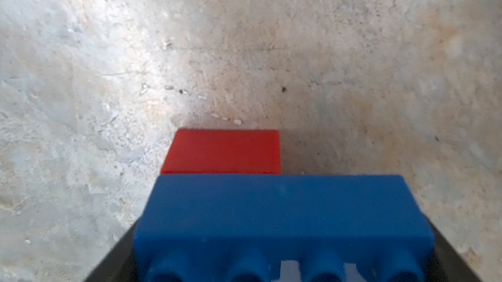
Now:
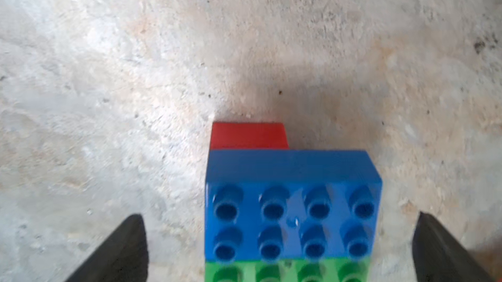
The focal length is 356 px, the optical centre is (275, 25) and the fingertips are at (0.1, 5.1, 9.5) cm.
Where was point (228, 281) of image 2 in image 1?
out of view
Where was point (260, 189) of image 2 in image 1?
[226, 249]
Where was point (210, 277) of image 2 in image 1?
out of view
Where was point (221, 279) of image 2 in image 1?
out of view
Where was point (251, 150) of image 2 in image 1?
[223, 178]
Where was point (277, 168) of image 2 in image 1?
[260, 211]
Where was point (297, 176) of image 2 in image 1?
[292, 226]
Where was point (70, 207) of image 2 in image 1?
[3, 234]
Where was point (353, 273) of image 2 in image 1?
out of view
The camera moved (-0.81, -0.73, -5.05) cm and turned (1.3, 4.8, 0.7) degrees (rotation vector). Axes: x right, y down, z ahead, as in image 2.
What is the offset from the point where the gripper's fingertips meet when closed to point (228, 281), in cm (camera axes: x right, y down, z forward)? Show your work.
Match in image 1: out of view, so can't triangulate
Depth ≈ 12.8 cm
Right of the camera ≈ -1.7 cm
Down from the camera ≈ 8.6 cm
Offset = (right, down, depth) − fingertips = (-1.7, 8.6, 12.8) − (0.1, 5.1, 9.5) = (-1.8, 3.5, 3.3) cm
Between the fingers? no
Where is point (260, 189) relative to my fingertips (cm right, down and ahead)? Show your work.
Match in image 1: (226, 249)
Lens distortion: small
With the camera's turn undone = (226, 249) rotated by (-1.3, -4.8, -0.7) degrees = (197, 265)
Shift in y = 265 − 189 = 76 px
Pixels from centre = 265 − 25 = 240 px
Depth = (focal length × move down − pixels from centre × move ahead) / shift = (356 × (-0.73) − 240 × (-5.05)) / 76 = (-259.88 − (-1212)) / 76 = 952.12 / 76 = 12.5 cm
Right of the camera ≈ -0.5 cm
Down from the camera ≈ 5.4 cm
Offset = (right, down, depth) − fingertips = (-0.5, 5.4, 12.5) − (0.1, 5.1, 9.5) = (-0.6, 0.3, 3.0) cm
Between the fingers? no
